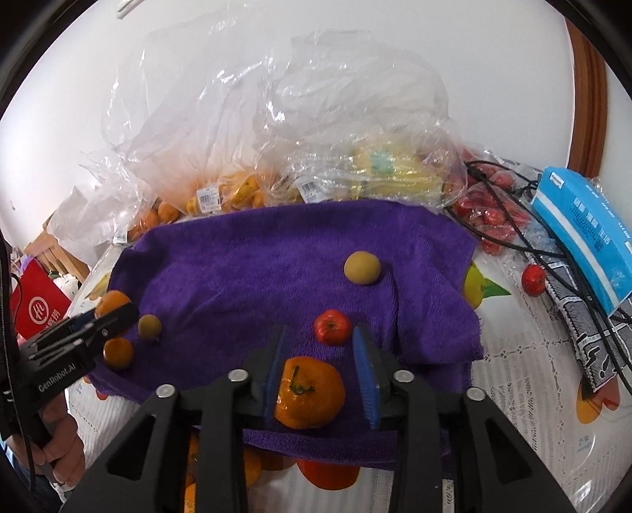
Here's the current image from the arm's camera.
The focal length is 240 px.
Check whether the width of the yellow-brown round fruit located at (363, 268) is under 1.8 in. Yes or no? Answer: Yes
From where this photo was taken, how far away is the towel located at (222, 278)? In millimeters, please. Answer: Approximately 232 mm
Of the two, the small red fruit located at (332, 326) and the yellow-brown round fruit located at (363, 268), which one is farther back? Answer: The yellow-brown round fruit
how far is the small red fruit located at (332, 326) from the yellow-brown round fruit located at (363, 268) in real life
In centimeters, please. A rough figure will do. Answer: Approximately 5 cm
